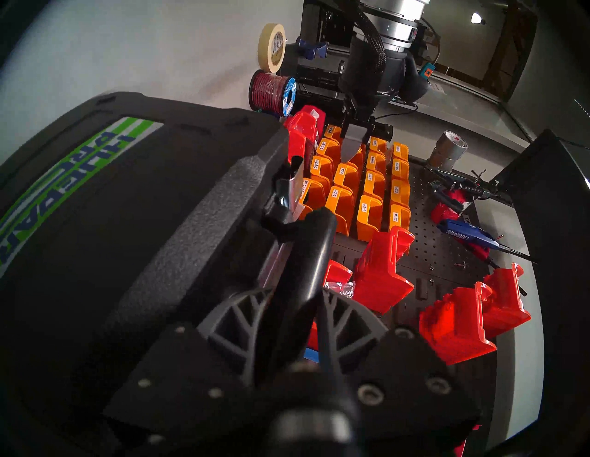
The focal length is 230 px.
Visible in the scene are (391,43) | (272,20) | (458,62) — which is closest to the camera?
(391,43)

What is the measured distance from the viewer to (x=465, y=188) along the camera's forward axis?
49.0 centimetres

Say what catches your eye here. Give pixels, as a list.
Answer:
- black handle (307, 254)
- silver latch (288, 190)

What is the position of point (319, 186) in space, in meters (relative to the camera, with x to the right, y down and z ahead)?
(0.070, -0.100, 0.560)

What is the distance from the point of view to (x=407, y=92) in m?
0.27

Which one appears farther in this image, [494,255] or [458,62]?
[458,62]

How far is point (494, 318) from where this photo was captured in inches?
13.55

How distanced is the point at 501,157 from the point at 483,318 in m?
1.22

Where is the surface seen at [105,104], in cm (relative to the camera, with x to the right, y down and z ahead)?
(-17.1, -11.2, 17.3)

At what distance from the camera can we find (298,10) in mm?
566

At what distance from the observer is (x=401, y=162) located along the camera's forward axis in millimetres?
647

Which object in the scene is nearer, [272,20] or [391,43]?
[391,43]

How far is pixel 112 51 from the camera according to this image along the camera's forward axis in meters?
0.18

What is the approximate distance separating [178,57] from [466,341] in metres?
0.59

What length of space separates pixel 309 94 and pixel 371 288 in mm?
648

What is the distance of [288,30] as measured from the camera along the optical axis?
0.56 meters

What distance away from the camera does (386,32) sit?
210 mm

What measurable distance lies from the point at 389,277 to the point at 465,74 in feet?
17.55
